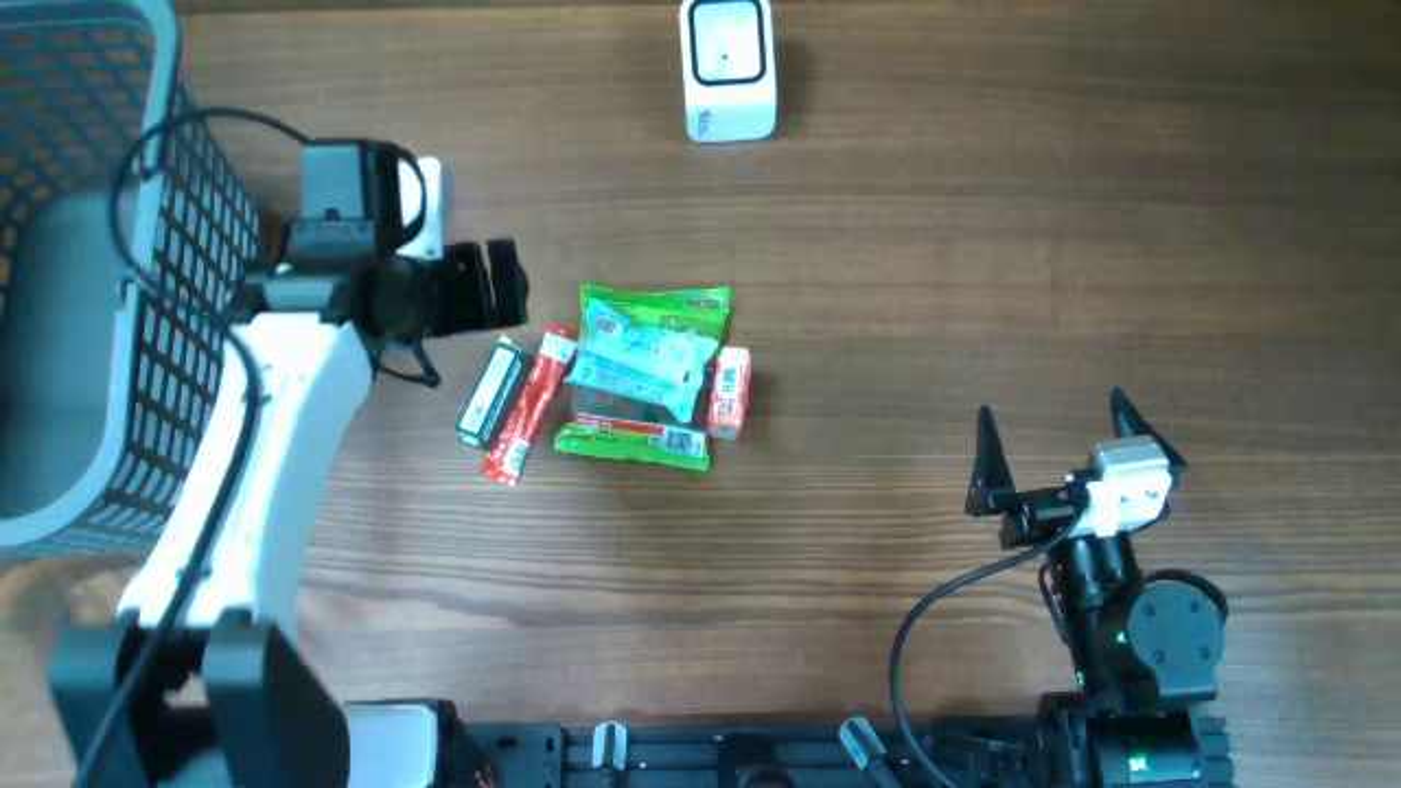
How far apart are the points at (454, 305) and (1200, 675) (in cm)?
54.5
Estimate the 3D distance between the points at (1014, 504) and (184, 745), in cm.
51.8
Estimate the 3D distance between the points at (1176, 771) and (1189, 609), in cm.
11.4
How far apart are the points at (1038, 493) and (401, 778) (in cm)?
45.9
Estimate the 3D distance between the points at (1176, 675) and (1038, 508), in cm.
14.0
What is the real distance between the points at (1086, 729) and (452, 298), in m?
0.524
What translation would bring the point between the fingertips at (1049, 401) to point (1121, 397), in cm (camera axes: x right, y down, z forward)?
4.8, -0.3, -1.3
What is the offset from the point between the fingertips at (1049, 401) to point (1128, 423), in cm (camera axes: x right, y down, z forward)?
5.1, 1.6, -1.8
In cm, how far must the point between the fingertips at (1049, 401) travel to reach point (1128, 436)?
6.3
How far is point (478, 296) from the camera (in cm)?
72.8
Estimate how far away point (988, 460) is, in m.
0.704
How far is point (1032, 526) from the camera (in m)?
0.679
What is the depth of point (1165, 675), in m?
0.580
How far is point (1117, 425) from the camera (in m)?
0.743
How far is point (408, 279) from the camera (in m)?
0.664
